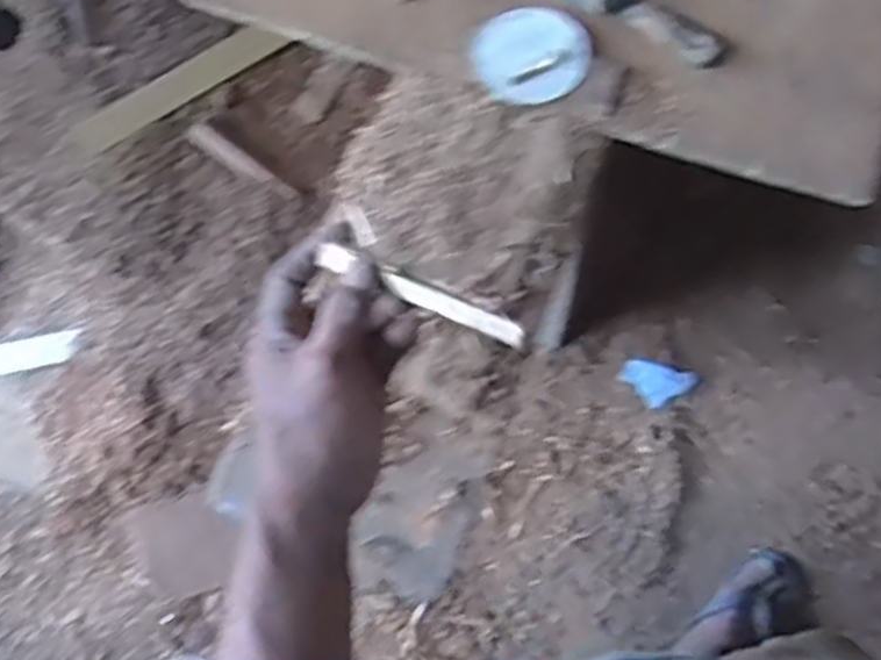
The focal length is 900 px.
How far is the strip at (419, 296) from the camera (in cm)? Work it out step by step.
Edges: (316, 250), (525, 336)
True size ≈ 11.9 cm
Size in the image = √((525 − 316)² + (336 − 250)²) = 226 px
Distance from the camera = focal length × true size / size in the image = 900 × 11.9 / 226 = 47.4 cm
